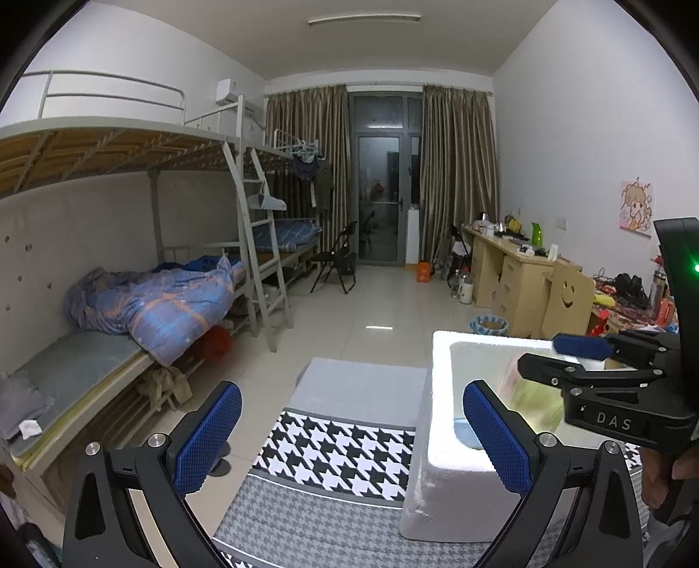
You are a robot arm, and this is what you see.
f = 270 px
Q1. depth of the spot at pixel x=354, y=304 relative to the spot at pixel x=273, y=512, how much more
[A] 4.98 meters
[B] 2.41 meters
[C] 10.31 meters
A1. B

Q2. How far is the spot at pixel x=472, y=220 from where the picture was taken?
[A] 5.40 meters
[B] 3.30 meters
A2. B

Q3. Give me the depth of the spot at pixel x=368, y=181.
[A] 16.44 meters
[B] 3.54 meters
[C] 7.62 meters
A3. B

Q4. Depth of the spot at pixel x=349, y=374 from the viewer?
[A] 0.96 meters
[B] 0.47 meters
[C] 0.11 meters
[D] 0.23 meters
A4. B

